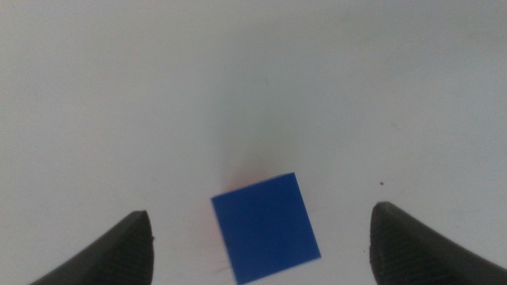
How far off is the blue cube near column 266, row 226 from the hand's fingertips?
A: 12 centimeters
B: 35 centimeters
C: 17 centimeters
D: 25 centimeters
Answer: A: 12 centimeters
